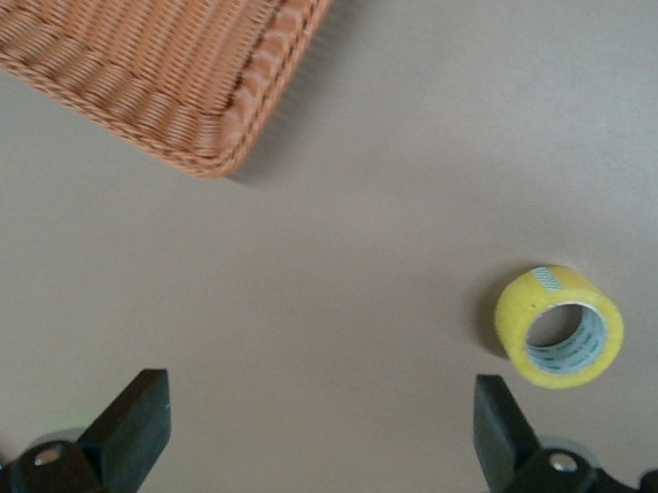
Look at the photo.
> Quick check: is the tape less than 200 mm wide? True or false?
True
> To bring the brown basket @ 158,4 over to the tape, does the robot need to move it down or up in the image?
down
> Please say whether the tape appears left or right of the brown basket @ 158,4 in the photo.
right
